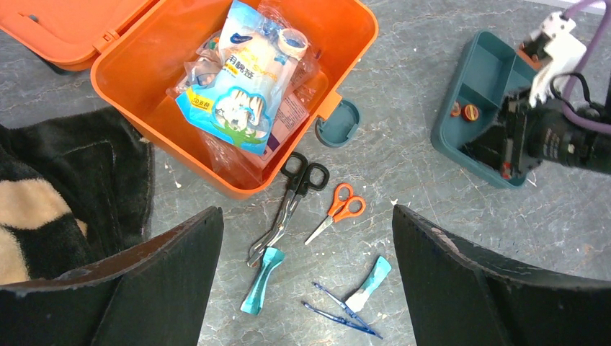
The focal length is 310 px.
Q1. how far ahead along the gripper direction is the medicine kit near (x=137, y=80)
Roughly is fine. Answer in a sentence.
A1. For the fingertips to be even with the medicine kit near (x=137, y=80), the arm must advance 0.17 m.

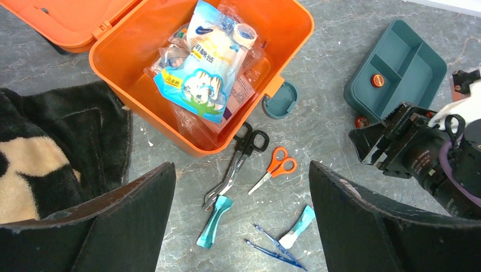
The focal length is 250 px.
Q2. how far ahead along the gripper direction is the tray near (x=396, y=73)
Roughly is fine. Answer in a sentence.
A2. For the fingertips to be even with the tray near (x=396, y=73), the arm must advance 0.30 m.

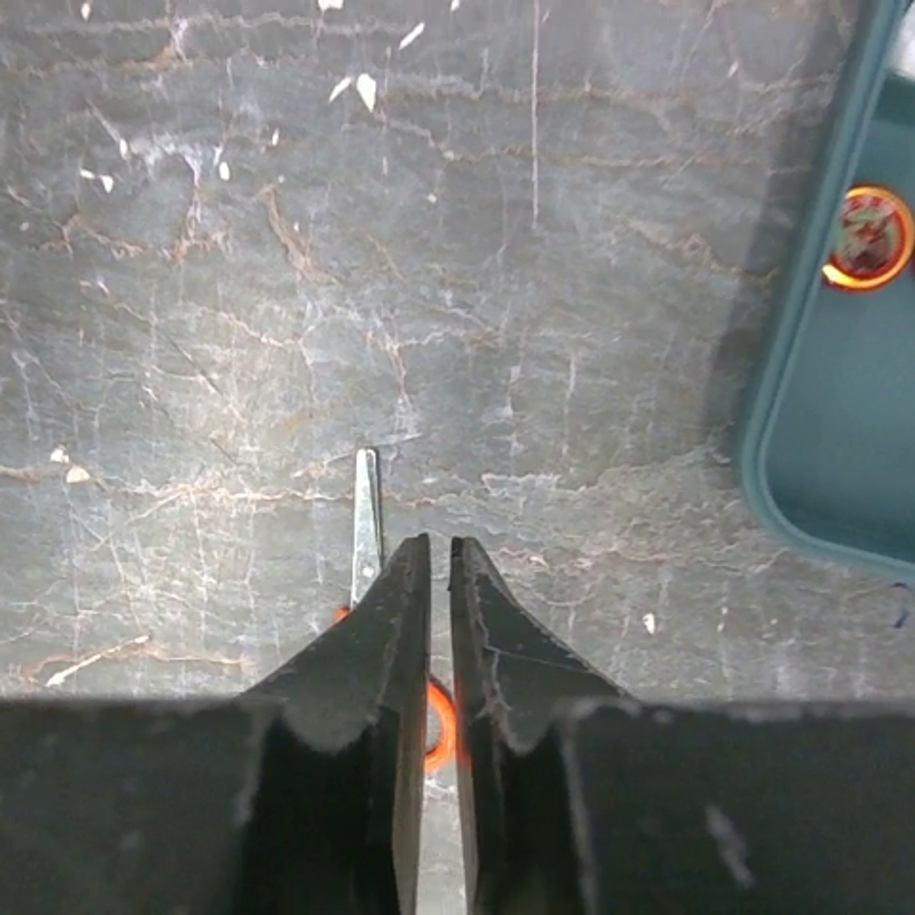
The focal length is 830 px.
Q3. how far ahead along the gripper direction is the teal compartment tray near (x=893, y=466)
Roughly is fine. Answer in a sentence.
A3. For the fingertips to be even with the teal compartment tray near (x=893, y=466), the arm must advance 0.05 m.

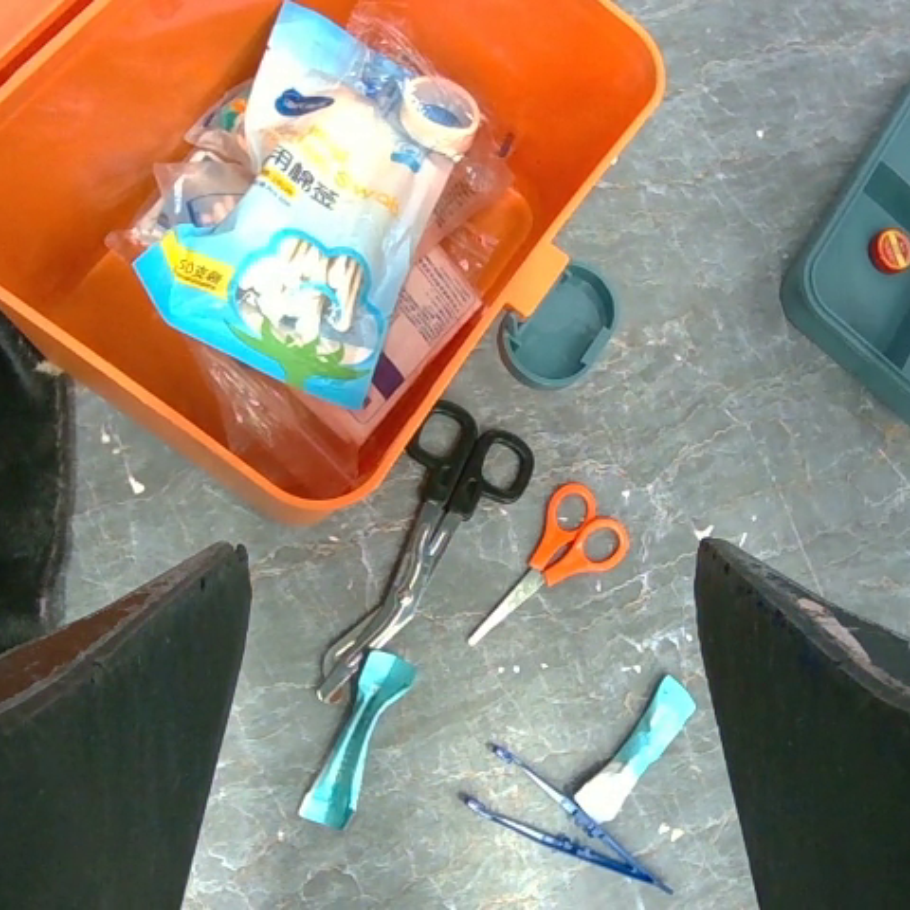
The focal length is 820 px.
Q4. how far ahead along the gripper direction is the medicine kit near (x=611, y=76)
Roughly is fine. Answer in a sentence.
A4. For the fingertips to be even with the medicine kit near (x=611, y=76), the arm must advance 0.23 m.

